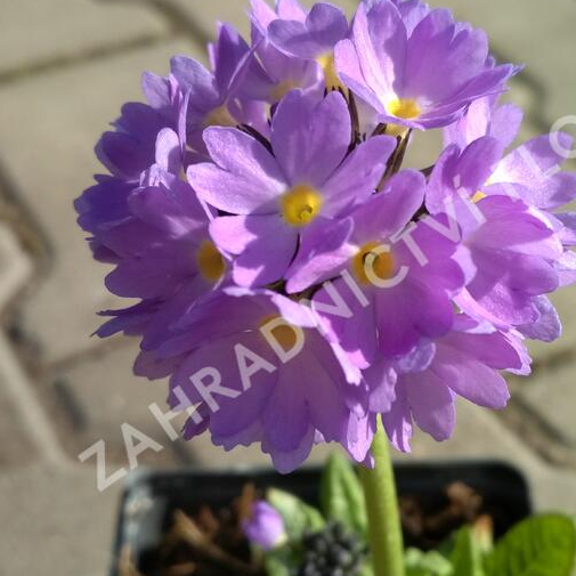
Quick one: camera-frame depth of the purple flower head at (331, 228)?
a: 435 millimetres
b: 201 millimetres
b

